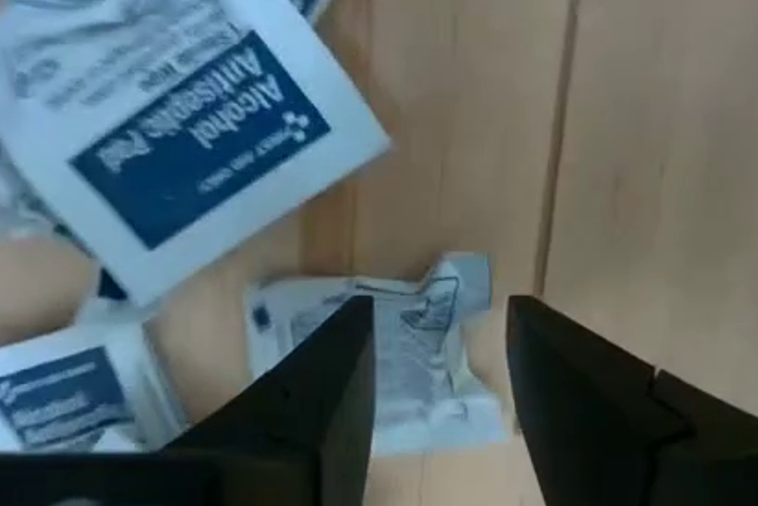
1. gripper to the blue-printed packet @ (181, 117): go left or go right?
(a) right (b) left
b
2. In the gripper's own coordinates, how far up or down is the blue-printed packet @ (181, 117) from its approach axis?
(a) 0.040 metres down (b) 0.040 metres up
b
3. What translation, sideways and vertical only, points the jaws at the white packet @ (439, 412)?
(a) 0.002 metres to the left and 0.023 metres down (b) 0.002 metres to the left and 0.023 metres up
a
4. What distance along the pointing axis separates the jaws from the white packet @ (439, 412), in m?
0.007 metres
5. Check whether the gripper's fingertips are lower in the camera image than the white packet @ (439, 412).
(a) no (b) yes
a
